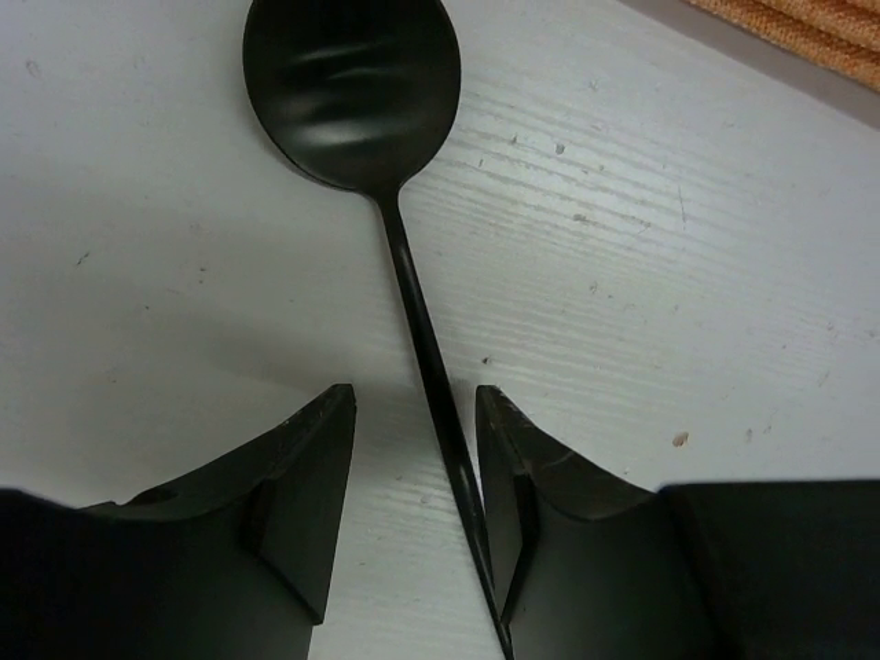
to line up with the gripper, the cloth at [835, 33] should go in the frame to the left.
Carrying the black spoon at [352, 81] to the cloth at [835, 33] means a horizontal move to the right in the frame.
